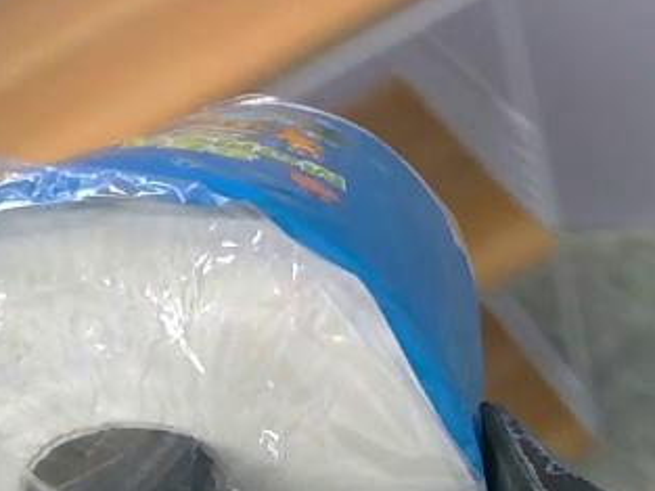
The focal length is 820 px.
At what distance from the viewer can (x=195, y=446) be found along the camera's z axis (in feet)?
0.370

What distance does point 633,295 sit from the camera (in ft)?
2.189

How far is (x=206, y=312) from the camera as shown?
112mm

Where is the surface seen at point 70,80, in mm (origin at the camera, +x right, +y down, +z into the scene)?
(-104, -67, 350)

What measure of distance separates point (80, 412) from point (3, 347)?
14 mm

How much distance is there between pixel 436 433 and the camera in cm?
10.9

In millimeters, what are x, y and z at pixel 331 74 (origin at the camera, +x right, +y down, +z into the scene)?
(2, -64, 314)

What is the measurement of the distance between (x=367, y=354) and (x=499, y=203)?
343mm

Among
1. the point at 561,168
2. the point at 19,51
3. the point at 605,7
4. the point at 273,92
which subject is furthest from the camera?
the point at 561,168

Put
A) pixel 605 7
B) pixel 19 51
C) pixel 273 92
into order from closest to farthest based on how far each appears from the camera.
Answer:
1. pixel 273 92
2. pixel 19 51
3. pixel 605 7

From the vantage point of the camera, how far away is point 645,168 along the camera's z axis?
664 millimetres

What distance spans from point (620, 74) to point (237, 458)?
56.3 centimetres

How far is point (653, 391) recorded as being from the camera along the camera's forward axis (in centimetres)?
60.6

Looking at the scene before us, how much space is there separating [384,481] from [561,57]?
55.0cm

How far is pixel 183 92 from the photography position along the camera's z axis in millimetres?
313

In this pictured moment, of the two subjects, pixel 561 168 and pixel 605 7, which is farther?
pixel 561 168

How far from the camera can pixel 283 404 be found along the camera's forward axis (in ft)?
0.364

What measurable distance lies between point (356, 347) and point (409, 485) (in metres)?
0.020

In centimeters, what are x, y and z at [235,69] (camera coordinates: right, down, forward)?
(-3.3, -6.4, 31.0)

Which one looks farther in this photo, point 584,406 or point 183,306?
point 584,406

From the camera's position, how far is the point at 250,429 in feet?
0.366
